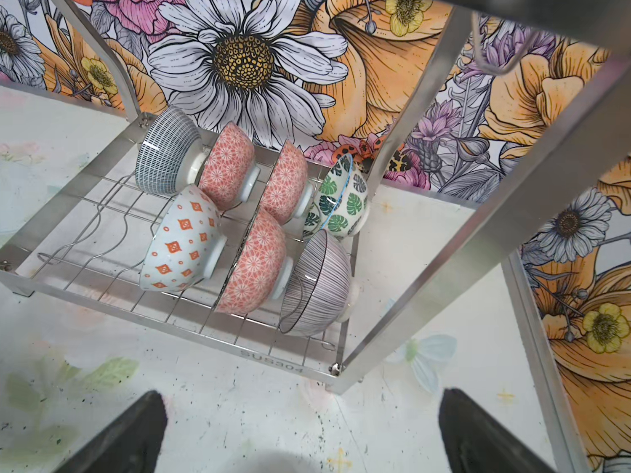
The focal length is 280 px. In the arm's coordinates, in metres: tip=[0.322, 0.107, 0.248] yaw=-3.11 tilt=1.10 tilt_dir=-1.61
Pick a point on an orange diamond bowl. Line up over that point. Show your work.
Orange diamond bowl: at (182, 239)
Where the gripper would land: (265, 445)
Offset right in the image ≈ -0.092 m
Offset up in the image ≈ 0.144 m
Image right, in the arm's axes = (cos(yaw), sin(yaw)) = (cos(-3.11), sin(-3.11)) = (-1.000, -0.032)
Image up, in the arm's axes = (-sin(yaw), cos(yaw)) = (0.032, -1.000)
Move = offset right × image right + offset up × image up = -0.092 × (-1.000, -0.032) + 0.144 × (0.032, -1.000) = (0.097, -0.141) m
New position = tip + move = (0.322, 0.107) + (0.097, -0.141) = (0.419, -0.034) m
Length of the move = √(0.097² + (-0.141)²) = 0.171 m
Lined up before the move (within 0.02 m)? 0.171 ≥ 0.02, so no
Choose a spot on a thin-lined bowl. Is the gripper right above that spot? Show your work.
Thin-lined bowl: at (317, 283)
Where the gripper would land: (265, 445)
Offset right in the image ≈ 0.032 m
Offset up in the image ≈ 0.107 m
Image right, in the arm's axes = (cos(yaw), sin(yaw)) = (cos(-3.11), sin(-3.11)) = (-1.000, -0.032)
Image up, in the arm's axes = (-sin(yaw), cos(yaw)) = (0.032, -1.000)
Move = offset right × image right + offset up × image up = 0.032 × (-1.000, -0.032) + 0.107 × (0.032, -1.000) = (-0.029, -0.108) m
New position = tip + move = (0.322, 0.107) + (-0.029, -0.108) = (0.293, -0.001) m
Length of the move = √((-0.029)² + (-0.108)²) = 0.112 m
Lined up (within 0.02 m)? 0.112 ≥ 0.02, so no
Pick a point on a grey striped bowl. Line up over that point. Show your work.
Grey striped bowl: at (164, 152)
Where the gripper would land: (265, 445)
Offset right in the image ≈ -0.145 m
Offset up in the image ≈ 0.269 m
Image right, in the arm's axes = (cos(yaw), sin(yaw)) = (cos(-3.11), sin(-3.11)) = (-1.000, -0.032)
Image up, in the arm's axes = (-sin(yaw), cos(yaw)) = (0.032, -1.000)
Move = offset right × image right + offset up × image up = -0.145 × (-1.000, -0.032) + 0.269 × (0.032, -1.000) = (0.154, -0.264) m
New position = tip + move = (0.322, 0.107) + (0.154, -0.264) = (0.476, -0.157) m
Length of the move = √(0.154² + (-0.264)²) = 0.306 m
Lined up before the move (within 0.02 m)? 0.306 ≥ 0.02, so no
